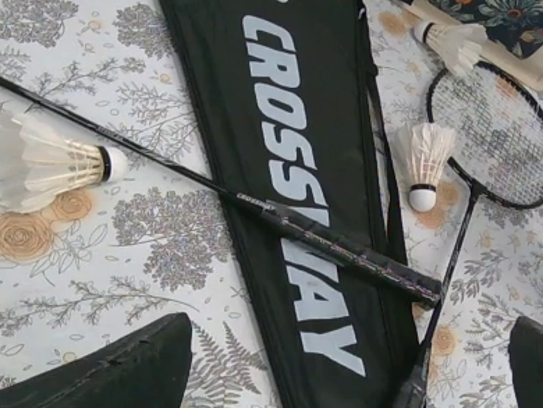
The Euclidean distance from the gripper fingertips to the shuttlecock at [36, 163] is 11.4 inches.
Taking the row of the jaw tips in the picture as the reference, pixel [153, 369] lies below it.
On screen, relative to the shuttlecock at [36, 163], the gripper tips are lower.
